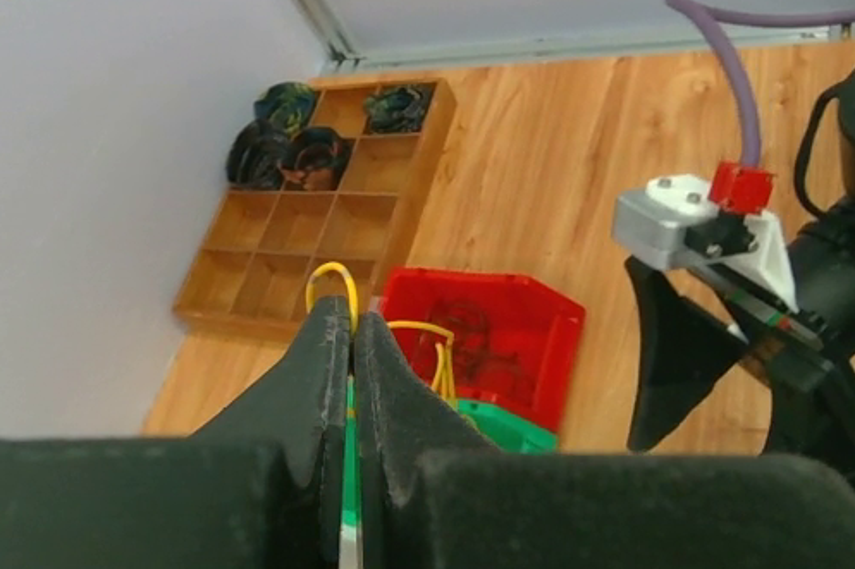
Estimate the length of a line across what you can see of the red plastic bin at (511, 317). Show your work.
True size ≈ 18.4 cm
Edges: (384, 296), (572, 366)
Apparent size = sqrt((572 - 384)^2 + (366 - 296)^2) = 201 px
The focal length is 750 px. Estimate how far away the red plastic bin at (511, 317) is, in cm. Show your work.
Distance from the camera = focal length * true size / apparent size = 750 * 18.4 / 201 = 68.7 cm
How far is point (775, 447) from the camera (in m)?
0.335
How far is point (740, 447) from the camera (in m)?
0.576
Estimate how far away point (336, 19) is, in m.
1.084
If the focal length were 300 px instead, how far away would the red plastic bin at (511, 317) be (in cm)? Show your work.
Distance from the camera = focal length * true size / apparent size = 300 * 18.4 / 201 = 27.5 cm
